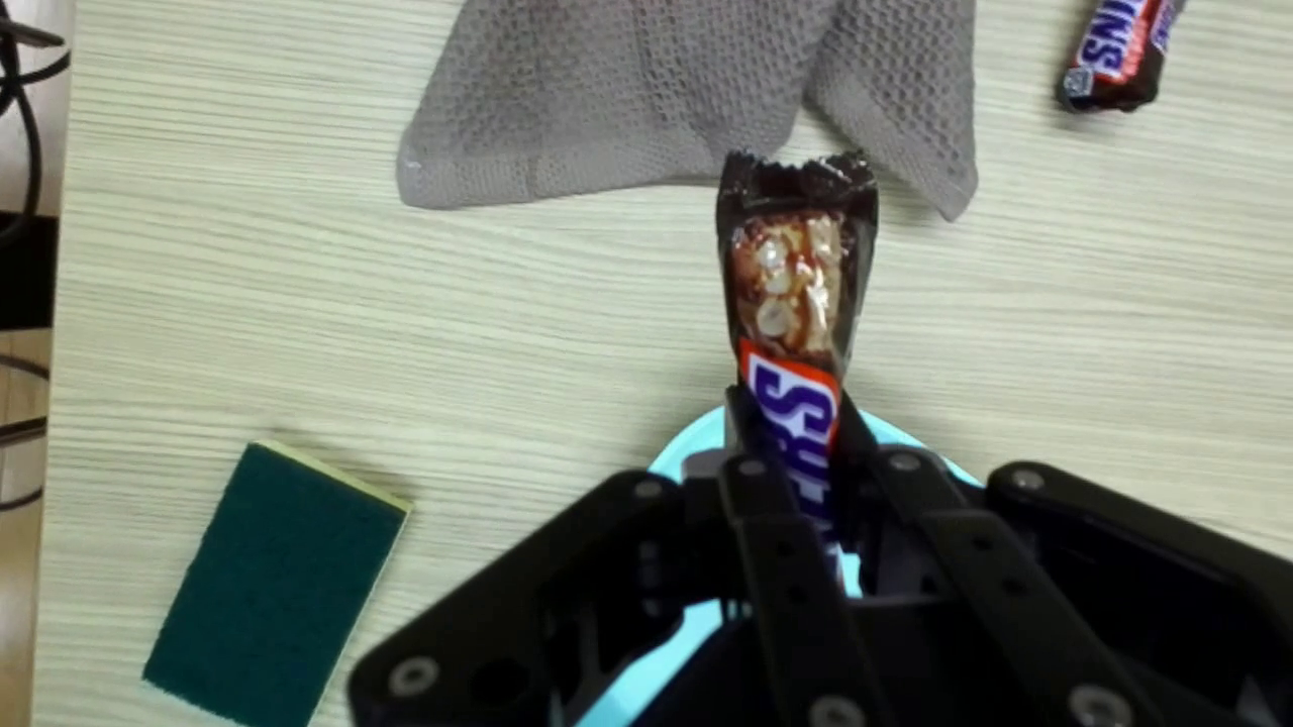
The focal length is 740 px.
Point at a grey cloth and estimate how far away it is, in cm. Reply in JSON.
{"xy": [606, 101], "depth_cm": 30.4}
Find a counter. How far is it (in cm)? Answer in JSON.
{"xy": [303, 304], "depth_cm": 31.1}
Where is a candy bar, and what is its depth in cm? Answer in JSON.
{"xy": [788, 283], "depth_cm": 14.3}
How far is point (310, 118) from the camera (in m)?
0.304
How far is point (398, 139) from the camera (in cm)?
30.6
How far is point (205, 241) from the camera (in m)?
0.307
